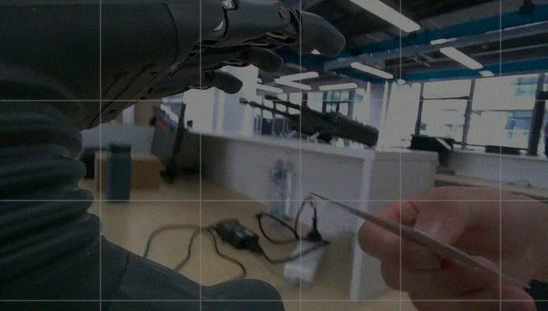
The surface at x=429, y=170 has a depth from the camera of 50 cm.
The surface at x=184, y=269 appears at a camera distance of 52 cm.
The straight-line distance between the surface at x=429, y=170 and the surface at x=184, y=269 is 48 cm.
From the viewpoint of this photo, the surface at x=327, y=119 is 52 cm away.
